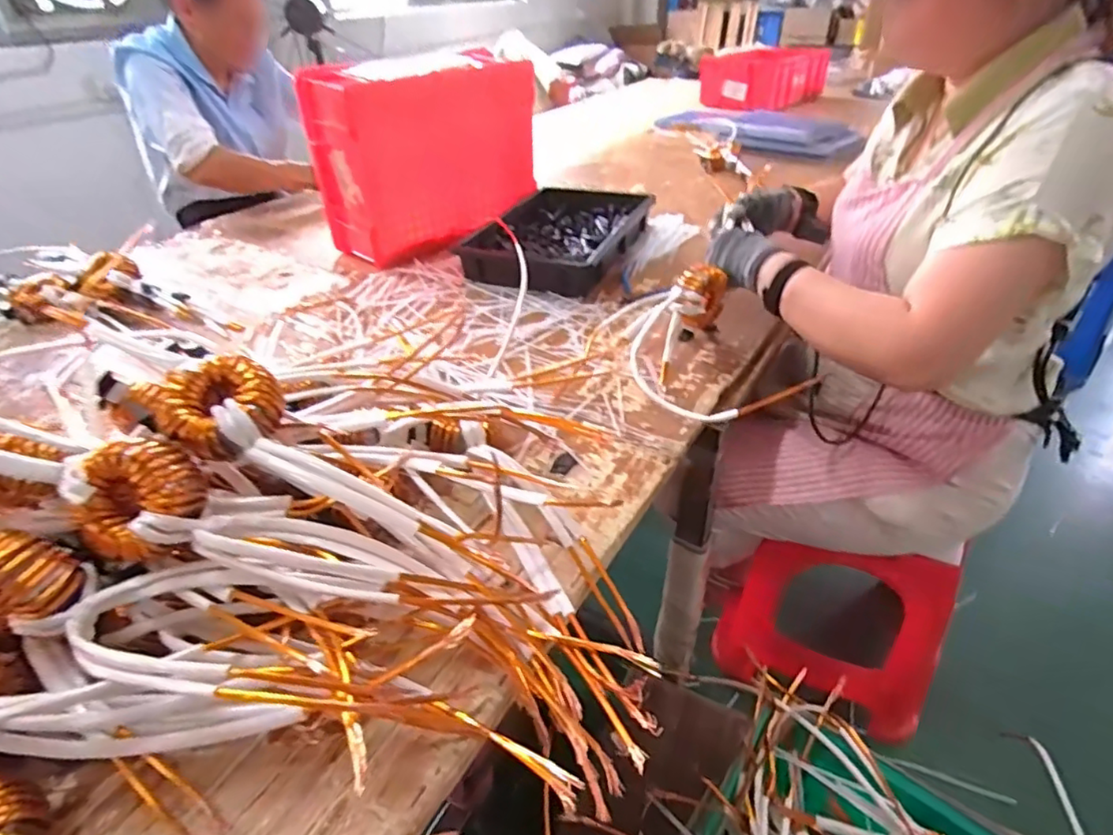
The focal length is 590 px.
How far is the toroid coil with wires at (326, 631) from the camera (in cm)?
39.2
